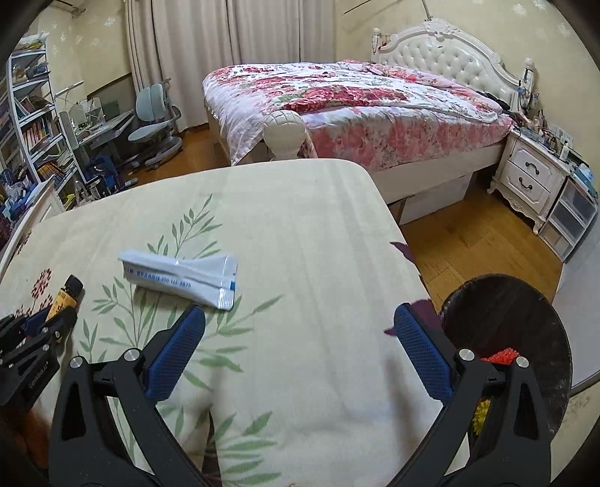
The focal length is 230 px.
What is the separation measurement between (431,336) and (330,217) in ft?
0.479

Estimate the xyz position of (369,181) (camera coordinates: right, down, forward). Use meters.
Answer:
(0.080, -0.071, 0.253)

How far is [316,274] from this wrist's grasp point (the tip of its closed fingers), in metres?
0.039

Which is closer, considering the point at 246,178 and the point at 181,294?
the point at 181,294

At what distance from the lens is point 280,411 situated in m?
0.101

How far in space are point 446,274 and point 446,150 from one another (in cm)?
54.4

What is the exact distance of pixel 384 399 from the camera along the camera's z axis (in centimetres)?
10.3

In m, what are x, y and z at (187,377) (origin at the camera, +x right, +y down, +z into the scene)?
(-0.069, 0.083, 0.112)

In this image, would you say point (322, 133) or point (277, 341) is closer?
point (277, 341)

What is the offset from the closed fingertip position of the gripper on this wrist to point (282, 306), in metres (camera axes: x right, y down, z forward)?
(-0.012, 0.006, 0.018)

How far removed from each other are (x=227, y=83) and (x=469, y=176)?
149.7 centimetres

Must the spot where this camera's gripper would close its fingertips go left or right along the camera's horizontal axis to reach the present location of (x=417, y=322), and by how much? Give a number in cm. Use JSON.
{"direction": "right", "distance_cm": 5.0}

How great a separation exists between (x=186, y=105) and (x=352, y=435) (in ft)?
9.610

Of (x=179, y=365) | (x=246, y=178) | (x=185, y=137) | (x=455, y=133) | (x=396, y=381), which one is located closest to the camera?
(x=179, y=365)

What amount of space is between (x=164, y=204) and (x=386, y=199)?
77.0 centimetres

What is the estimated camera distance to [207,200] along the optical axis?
0.768ft

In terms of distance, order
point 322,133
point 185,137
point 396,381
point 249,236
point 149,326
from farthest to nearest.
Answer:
point 185,137, point 322,133, point 249,236, point 149,326, point 396,381

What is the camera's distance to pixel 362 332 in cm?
13.3

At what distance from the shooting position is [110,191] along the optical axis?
1266 millimetres

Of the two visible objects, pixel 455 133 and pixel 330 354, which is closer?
pixel 330 354

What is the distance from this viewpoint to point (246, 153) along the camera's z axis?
51.5 cm

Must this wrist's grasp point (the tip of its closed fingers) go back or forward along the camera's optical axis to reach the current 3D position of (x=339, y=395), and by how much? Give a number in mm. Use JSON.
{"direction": "back", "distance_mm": 22}

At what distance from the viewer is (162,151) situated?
1.886 metres

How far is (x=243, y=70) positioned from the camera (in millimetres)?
1411

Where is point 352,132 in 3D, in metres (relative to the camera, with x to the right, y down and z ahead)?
(0.137, -0.286, 0.545)

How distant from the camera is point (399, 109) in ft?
1.934

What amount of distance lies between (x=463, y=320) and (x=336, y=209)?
230 millimetres
